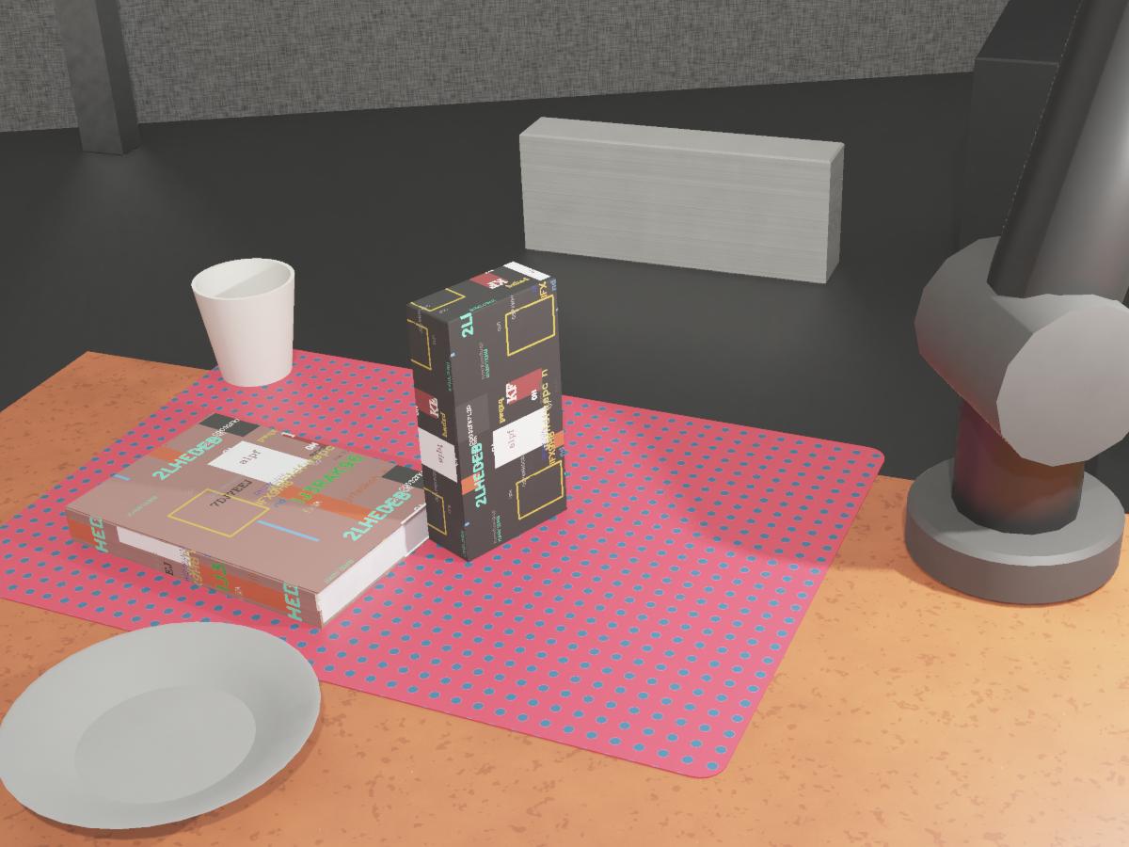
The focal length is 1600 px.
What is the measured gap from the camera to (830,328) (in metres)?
3.10

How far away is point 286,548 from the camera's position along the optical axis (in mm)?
995

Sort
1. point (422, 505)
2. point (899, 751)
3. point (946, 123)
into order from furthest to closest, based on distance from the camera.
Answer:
point (946, 123)
point (422, 505)
point (899, 751)

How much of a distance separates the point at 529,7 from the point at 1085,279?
363.4 cm

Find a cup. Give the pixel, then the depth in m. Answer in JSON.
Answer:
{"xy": [249, 321], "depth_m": 1.212}

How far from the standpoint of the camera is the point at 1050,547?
3.105 feet

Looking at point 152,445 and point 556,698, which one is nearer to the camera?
point 556,698

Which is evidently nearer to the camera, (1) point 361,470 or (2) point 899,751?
(2) point 899,751

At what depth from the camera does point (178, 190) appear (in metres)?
3.93

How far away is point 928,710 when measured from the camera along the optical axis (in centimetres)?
87.5

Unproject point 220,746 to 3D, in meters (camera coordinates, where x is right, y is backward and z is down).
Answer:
(-0.187, -0.867, 0.176)

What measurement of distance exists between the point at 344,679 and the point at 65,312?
2.59 m

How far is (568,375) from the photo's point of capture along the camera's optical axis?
9.748ft

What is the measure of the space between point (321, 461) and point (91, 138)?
337.3 cm

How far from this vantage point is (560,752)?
0.86 m

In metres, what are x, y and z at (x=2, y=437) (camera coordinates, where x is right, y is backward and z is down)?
(-0.421, -1.195, 0.010)

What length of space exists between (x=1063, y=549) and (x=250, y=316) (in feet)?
2.02

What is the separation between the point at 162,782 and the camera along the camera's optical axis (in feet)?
2.77

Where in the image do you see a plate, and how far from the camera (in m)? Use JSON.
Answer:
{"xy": [158, 725], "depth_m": 0.885}
